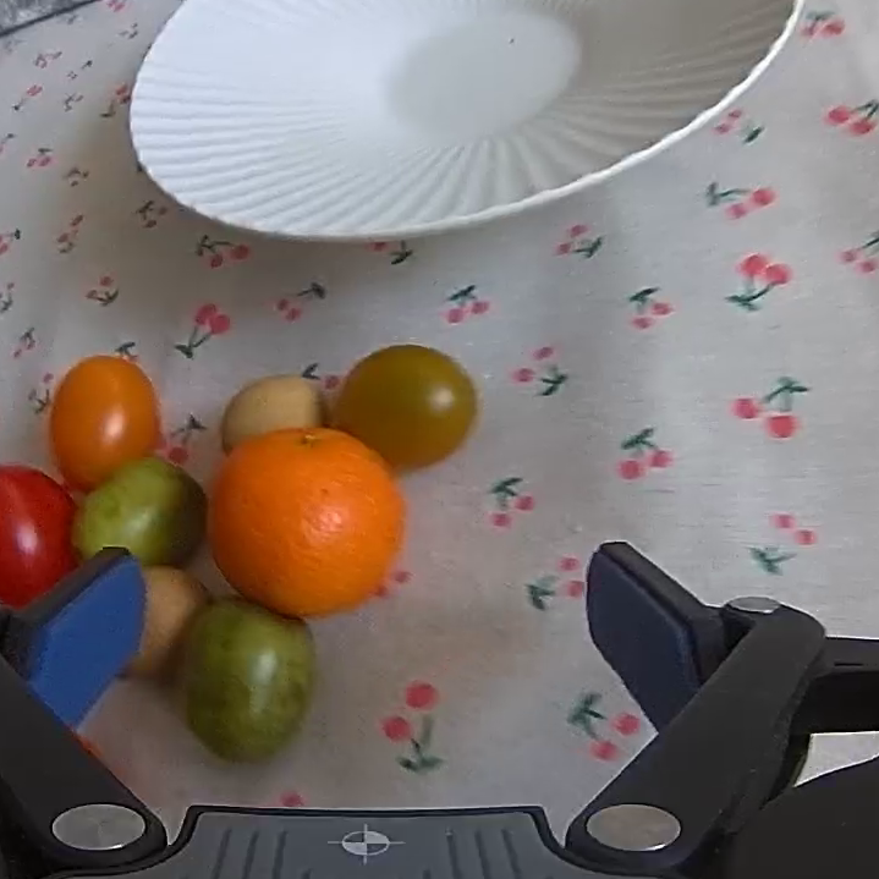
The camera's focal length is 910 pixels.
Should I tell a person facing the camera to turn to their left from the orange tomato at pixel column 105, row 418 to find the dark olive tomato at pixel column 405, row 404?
Yes.
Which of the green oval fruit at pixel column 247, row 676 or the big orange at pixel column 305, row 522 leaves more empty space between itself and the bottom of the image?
The big orange.
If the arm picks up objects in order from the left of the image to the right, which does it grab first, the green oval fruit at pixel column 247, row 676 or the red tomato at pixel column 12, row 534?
The red tomato.
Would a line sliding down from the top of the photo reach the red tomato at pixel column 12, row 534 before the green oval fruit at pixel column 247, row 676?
Yes.
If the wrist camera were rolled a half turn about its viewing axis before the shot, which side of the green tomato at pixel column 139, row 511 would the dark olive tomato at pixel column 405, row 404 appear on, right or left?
Left.
